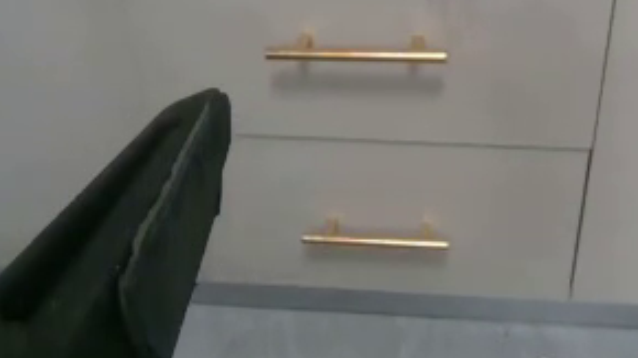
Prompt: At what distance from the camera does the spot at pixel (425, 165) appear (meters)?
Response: Looks like 0.680 m.

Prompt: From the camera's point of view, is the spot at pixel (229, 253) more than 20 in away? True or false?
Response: true

